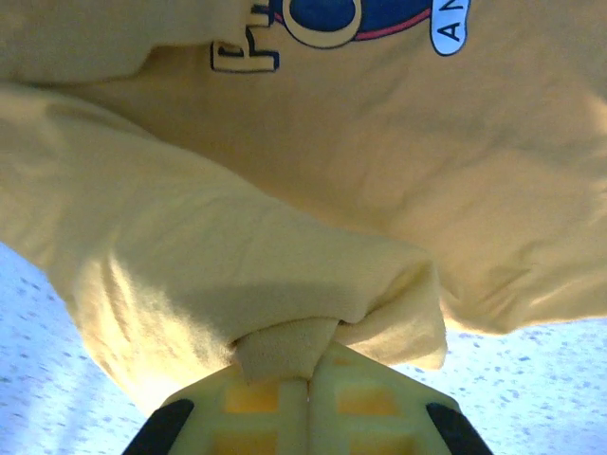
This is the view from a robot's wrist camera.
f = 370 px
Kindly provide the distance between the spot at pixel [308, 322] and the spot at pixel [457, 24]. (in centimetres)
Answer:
18.0 cm
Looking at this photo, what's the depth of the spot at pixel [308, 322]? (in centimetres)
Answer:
8.8 cm
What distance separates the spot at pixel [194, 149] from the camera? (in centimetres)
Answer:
19.0 cm
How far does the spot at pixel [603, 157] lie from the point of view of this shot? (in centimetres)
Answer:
20.9 cm
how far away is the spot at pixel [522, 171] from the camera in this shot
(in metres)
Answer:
0.207 m
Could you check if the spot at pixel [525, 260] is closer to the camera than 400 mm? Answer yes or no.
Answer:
yes
